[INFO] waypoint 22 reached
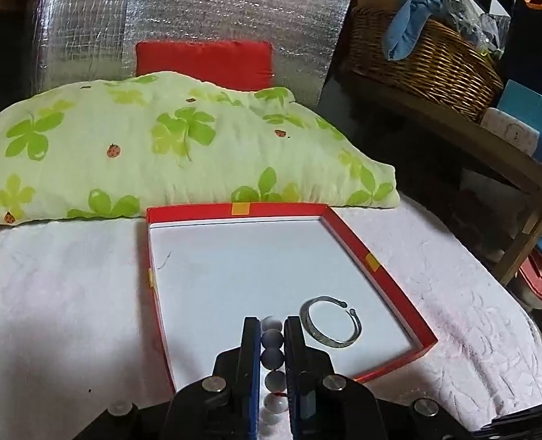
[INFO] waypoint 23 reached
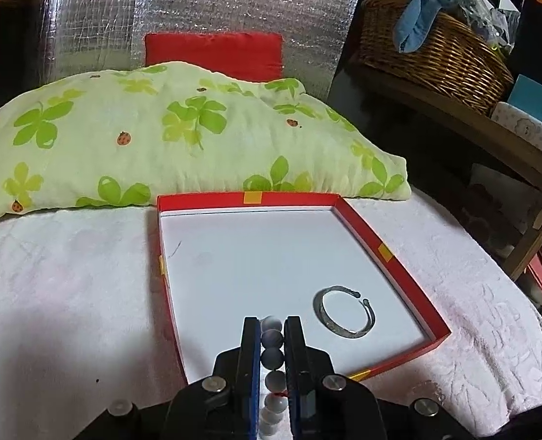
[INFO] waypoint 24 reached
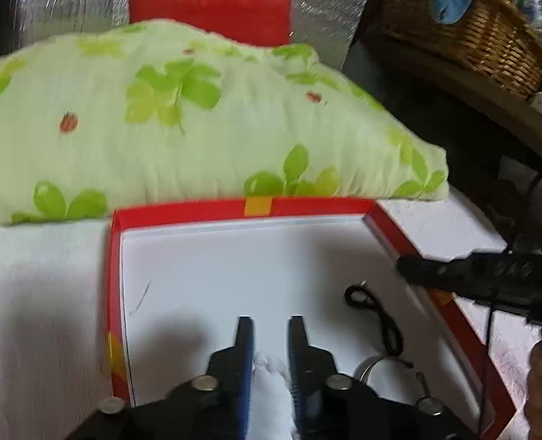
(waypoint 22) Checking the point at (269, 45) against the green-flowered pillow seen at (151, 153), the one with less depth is the green-flowered pillow seen at (151, 153).
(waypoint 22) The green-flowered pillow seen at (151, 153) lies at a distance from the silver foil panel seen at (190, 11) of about 65.0 centimetres.
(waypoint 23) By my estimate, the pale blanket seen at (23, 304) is 20.7 centimetres from the camera.
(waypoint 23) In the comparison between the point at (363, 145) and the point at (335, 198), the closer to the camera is the point at (335, 198).
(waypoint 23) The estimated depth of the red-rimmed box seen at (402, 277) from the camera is 33.2 centimetres.
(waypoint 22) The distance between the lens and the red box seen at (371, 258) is 37.1 centimetres.
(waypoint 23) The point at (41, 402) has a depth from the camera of 14.4 centimetres.
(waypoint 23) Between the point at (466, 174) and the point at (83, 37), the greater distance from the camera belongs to the point at (466, 174).
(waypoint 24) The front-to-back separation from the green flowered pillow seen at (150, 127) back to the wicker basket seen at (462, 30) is 19.4 centimetres.
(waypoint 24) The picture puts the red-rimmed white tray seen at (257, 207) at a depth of 27.3 centimetres.
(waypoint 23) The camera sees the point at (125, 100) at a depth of 37.4 centimetres.
